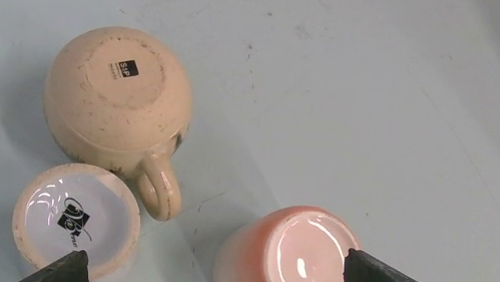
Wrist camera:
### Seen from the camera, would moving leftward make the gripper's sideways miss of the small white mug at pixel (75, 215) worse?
No.

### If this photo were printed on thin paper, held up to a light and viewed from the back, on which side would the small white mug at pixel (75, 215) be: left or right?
Right.

